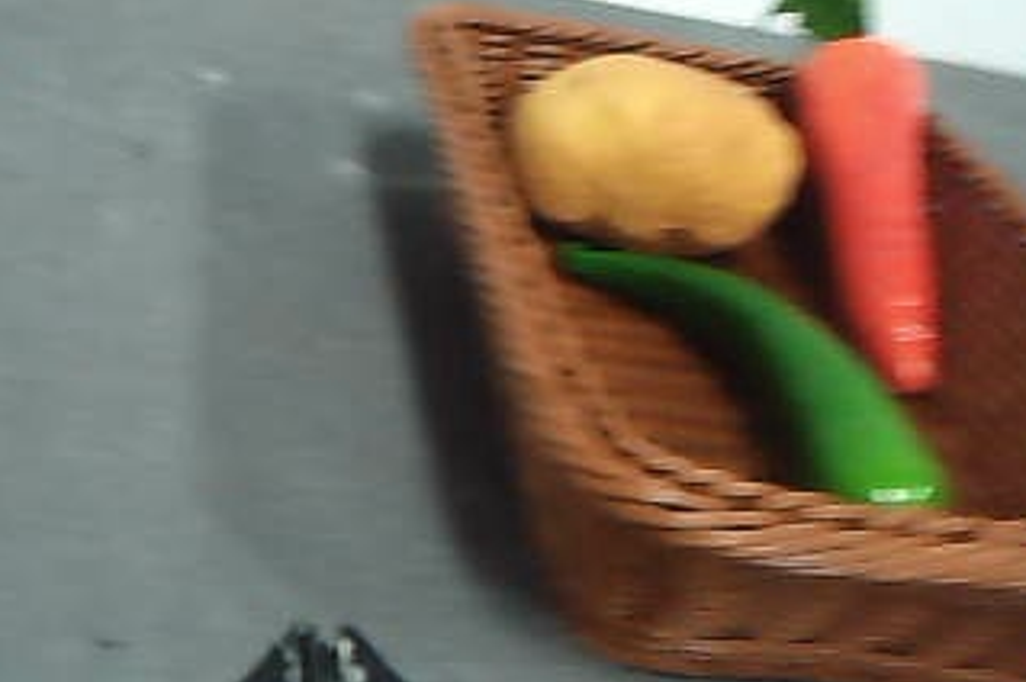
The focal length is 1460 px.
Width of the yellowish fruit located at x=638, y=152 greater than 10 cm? nope
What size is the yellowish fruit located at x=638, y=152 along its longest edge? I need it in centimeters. 9.3 cm
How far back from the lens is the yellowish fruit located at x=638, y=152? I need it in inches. 18.1 in
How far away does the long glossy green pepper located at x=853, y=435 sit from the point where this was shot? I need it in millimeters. 360 mm
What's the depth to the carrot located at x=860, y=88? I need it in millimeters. 493 mm
